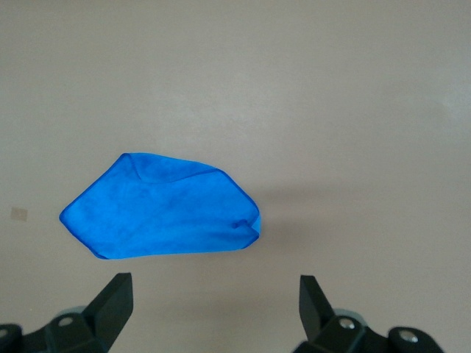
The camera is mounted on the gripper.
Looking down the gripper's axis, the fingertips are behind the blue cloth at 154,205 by 38 cm.
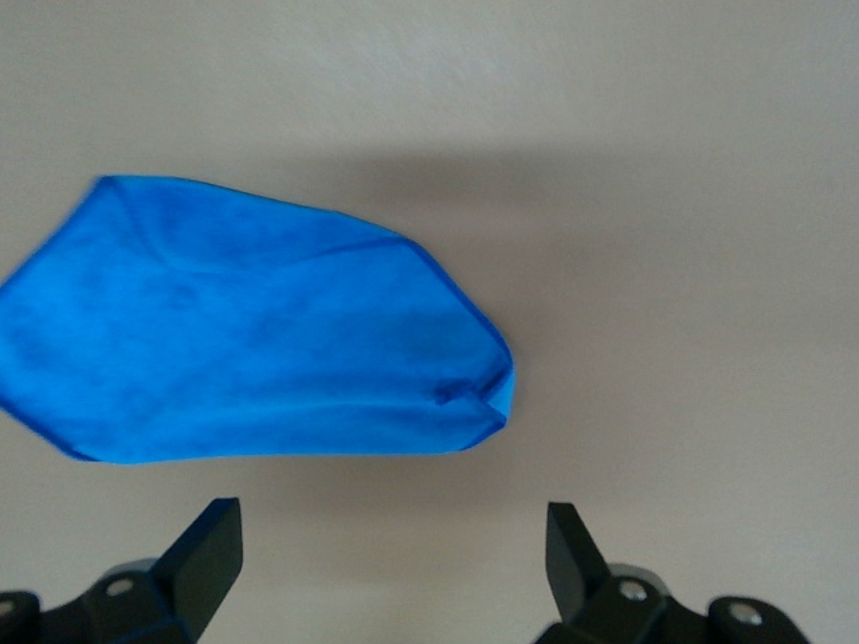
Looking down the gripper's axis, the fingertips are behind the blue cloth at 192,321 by 19 cm.
